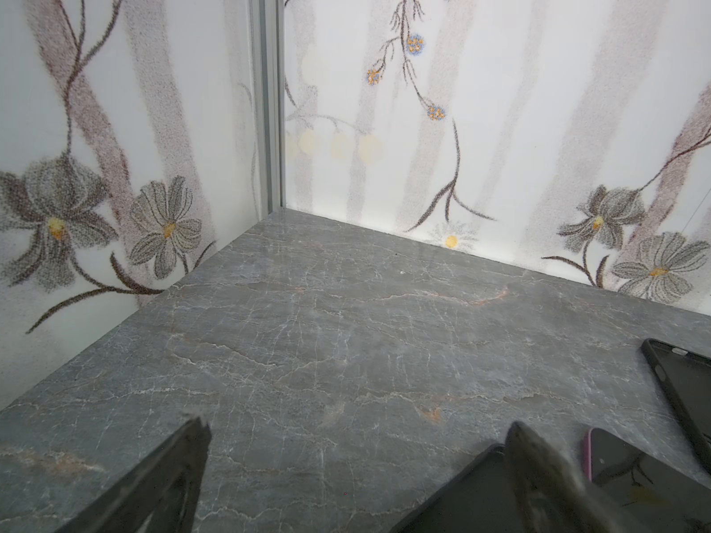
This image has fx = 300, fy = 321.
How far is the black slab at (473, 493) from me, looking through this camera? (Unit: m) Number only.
0.189
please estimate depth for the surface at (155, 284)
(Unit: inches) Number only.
13.8
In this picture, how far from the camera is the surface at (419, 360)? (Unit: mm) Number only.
276
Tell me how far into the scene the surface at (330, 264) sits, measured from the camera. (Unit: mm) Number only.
385
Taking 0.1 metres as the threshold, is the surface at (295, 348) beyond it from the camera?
Yes.
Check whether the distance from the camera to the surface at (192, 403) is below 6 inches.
No.
